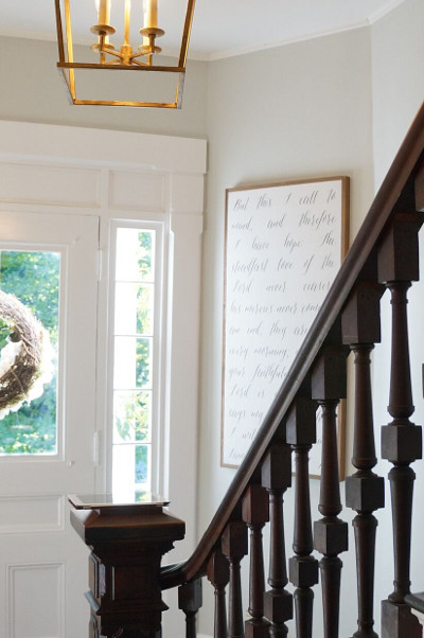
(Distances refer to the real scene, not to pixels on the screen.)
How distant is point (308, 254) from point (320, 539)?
220 cm

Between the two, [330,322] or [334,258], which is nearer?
[330,322]

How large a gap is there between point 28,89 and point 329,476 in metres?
2.79

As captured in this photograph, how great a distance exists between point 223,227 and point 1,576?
5.83ft

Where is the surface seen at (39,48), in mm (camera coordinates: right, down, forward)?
(-738, -1162, 3780)

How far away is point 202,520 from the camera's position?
151 inches

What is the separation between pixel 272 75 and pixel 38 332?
1.50 meters

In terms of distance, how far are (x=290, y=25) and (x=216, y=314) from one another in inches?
49.6

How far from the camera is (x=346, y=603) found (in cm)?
337

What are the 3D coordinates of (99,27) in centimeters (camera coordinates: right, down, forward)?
(-24, -63, 191)

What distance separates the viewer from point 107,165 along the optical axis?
385 centimetres

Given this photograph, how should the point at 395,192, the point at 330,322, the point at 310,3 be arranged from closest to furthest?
the point at 395,192 → the point at 330,322 → the point at 310,3

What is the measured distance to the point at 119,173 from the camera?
3.88 meters

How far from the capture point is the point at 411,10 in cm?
322

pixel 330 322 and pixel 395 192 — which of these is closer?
pixel 395 192

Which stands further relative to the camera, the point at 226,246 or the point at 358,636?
the point at 226,246

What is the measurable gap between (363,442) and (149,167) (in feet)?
9.02

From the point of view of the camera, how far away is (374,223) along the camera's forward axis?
120cm

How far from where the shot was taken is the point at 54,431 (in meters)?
3.77

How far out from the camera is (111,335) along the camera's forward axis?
385 cm

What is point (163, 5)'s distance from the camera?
347cm

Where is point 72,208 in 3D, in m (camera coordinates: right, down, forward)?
(-0.61, -0.48, 3.81)

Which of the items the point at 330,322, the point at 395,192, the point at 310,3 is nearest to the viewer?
the point at 395,192
